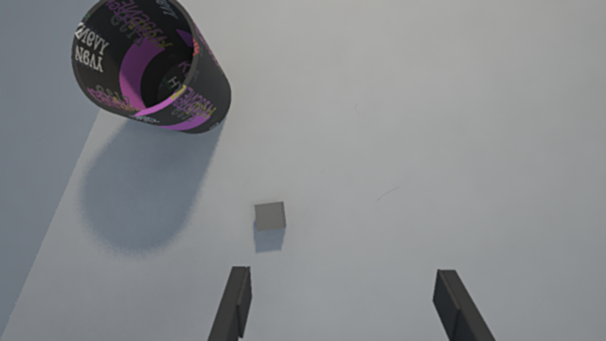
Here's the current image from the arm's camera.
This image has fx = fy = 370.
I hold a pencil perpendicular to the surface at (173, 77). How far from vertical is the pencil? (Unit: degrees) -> 0°.
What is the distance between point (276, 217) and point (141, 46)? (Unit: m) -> 0.165 metres.
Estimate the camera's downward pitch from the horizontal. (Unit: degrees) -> 84°.
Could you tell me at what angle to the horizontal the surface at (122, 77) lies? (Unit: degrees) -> 86°.
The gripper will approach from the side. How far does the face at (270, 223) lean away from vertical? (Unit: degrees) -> 90°.
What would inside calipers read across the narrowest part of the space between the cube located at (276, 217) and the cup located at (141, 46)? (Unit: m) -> 0.076 metres.
